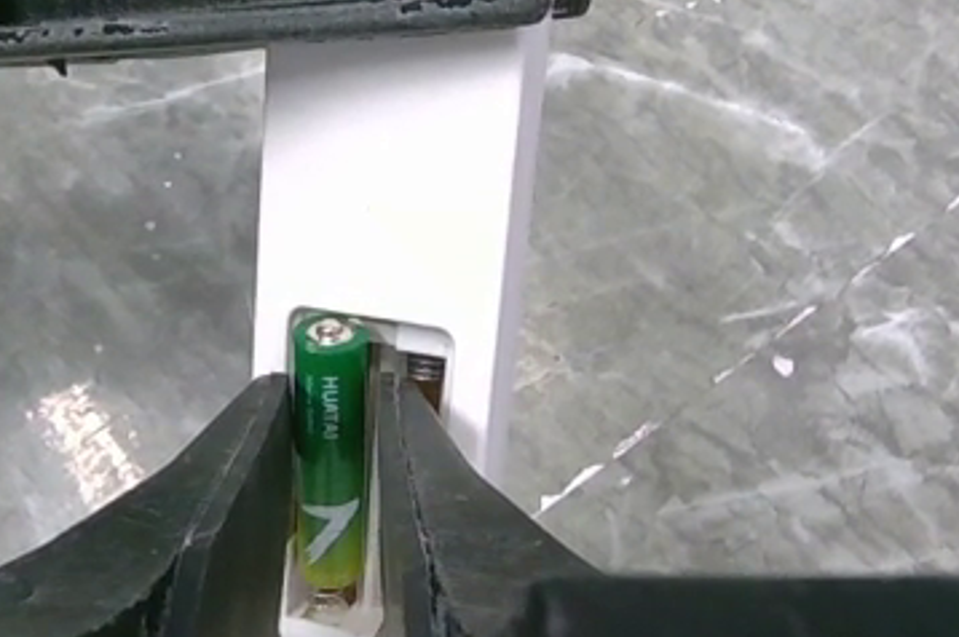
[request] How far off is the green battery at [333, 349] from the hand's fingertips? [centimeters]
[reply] 1.0 centimeters.
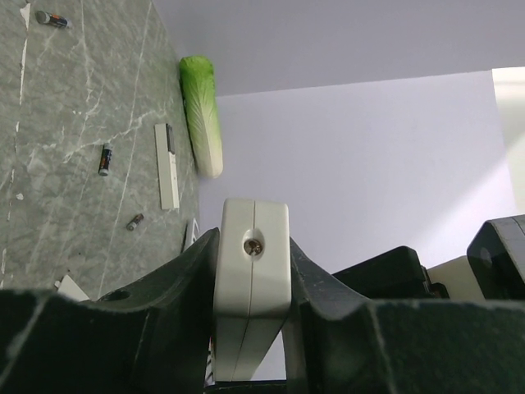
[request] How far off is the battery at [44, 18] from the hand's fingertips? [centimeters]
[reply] 30.2 centimeters.
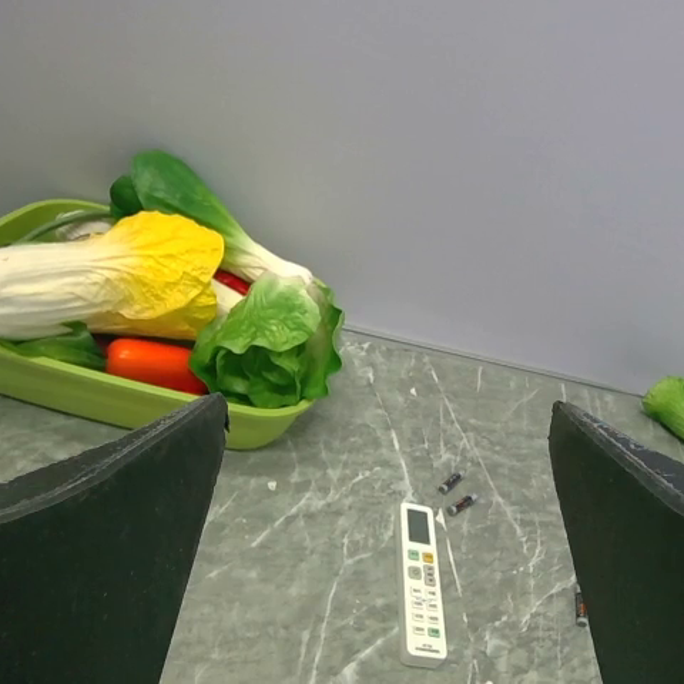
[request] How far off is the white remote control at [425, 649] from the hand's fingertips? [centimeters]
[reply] 39.3 centimeters.
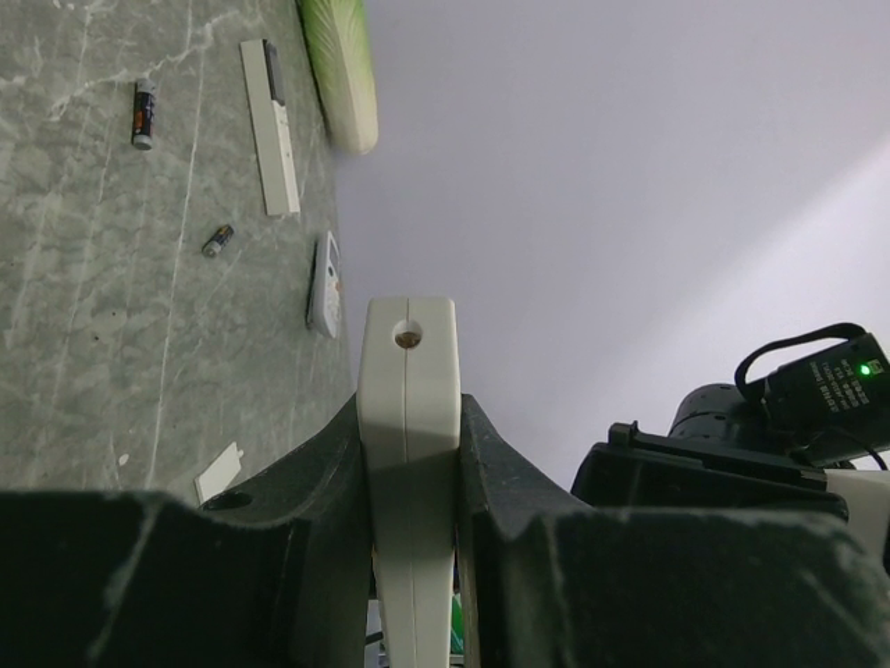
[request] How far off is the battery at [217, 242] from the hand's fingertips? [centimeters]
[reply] 30.2 centimeters.
